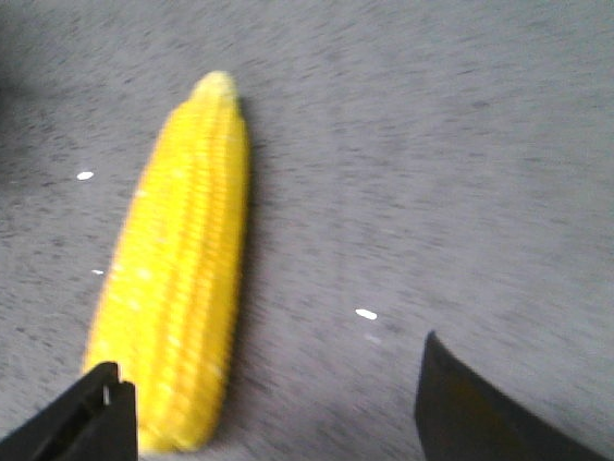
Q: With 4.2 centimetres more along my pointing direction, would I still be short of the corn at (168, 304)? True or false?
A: true
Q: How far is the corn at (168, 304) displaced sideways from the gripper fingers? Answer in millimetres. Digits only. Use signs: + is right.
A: -39
